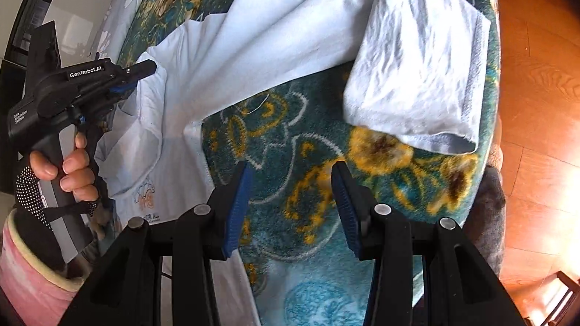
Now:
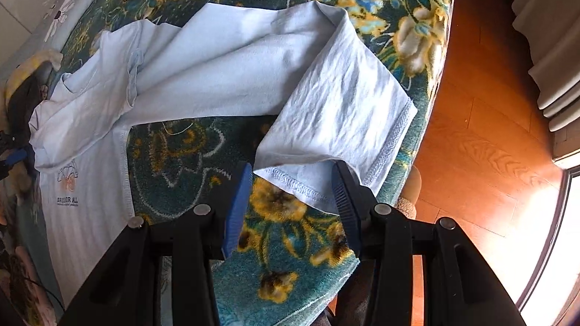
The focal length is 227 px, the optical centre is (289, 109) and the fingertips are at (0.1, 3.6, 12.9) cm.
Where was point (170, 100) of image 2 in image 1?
[237, 80]
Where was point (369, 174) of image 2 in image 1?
[467, 98]
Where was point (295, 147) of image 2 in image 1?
[383, 84]
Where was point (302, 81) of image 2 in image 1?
[372, 15]
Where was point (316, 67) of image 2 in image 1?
out of view
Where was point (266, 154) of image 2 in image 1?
[353, 101]
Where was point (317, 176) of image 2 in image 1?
[413, 112]
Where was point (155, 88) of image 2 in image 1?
[218, 75]
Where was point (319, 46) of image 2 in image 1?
out of view
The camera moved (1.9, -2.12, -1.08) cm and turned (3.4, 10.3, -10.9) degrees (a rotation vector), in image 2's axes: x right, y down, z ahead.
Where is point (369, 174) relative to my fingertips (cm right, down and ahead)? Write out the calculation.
In image 1: (467, 98)
Lens distortion: noticeable, but triangulation still works here
With the camera's turn undone = (467, 98) rotated by (-3.4, -10.3, 10.9) degrees = (407, 139)
Shift in x = 407 - 369 = 38 px
Pixels from centre = 407 - 289 = 118 px
Depth = (focal length * move right - pixels from centre * move ahead) / shift = (227 * 1.9 - 118 * (-1.08)) / 38 = (431.3 - (-127.44)) / 38 = 558.74 / 38 = 14.7 cm
Right of the camera: about 5.6 cm
Down from the camera: about 4.5 cm
Offset = (right, down, depth) - fingertips = (5.6, 4.5, 14.7) - (0.1, 3.6, 12.9) = (5.5, 0.9, 1.8) cm
Is that point where the fingertips would close? no
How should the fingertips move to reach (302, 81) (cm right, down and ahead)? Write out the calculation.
In image 1: (372, 15)
Lens distortion: too large to triangulate
Depth by eye: about 15.7 cm
Right of the camera = (x - centre x) * depth / focal length = (302 - 289) * 15.7 / 227 = 0.9 cm
Down from the camera = (y - centre y) * depth / focal length = (81 - 109) * 15.7 / 227 = -1.9 cm
Offset = (right, down, depth) - fingertips = (0.9, -1.9, 15.7) - (0.1, 3.6, 12.9) = (0.8, -5.5, 2.8) cm
Is that point where the fingertips would close? no
